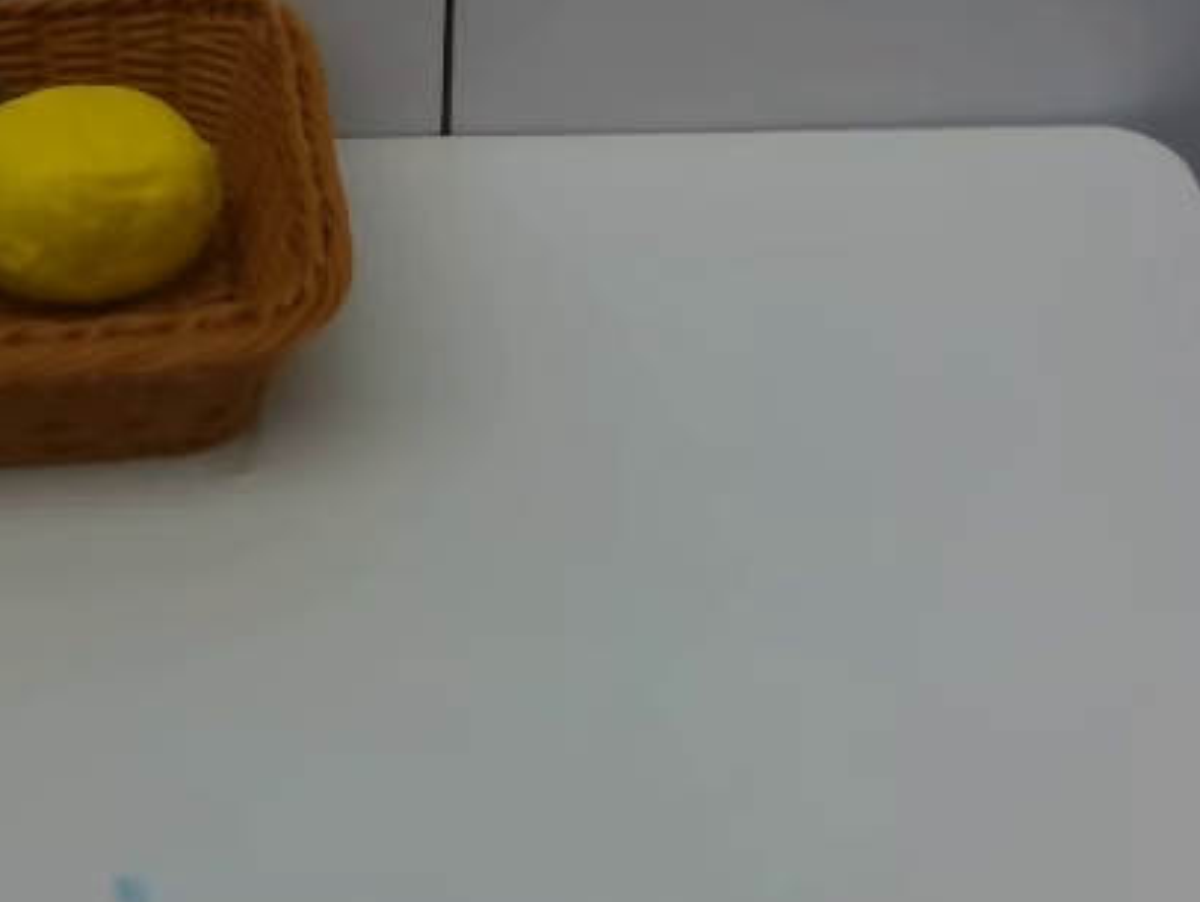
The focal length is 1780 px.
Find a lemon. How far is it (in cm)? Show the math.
Pixel: (84, 199)
Opposite edges: (82, 87), (82, 300)
Apparent span = 300 - 87 = 213 px
Real span ≈ 6.4 cm
Distance from the camera = focal length × real span / apparent span = 1780 × 6.4 / 213 = 53.5 cm
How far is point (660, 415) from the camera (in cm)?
56.8
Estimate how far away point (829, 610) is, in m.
0.509
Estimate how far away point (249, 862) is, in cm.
45.0
